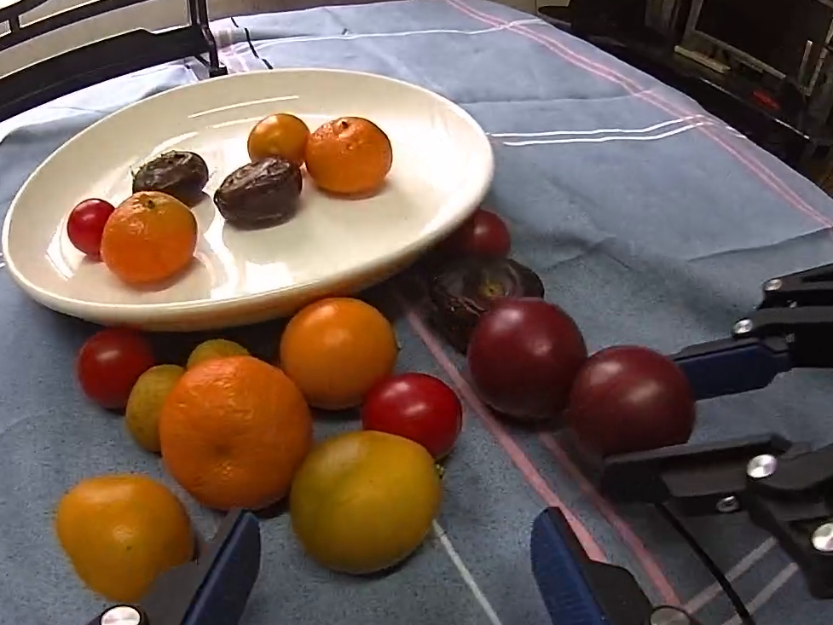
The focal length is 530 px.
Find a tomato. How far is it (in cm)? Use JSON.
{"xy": [413, 405], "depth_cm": 15.3}
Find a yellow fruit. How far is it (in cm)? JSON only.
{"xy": [366, 494], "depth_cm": 12.6}
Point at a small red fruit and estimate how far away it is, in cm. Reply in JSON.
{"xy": [86, 224], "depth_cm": 20.5}
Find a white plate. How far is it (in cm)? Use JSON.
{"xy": [332, 247], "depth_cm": 22.7}
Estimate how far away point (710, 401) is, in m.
0.187
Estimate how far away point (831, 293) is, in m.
0.129
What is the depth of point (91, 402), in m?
0.176
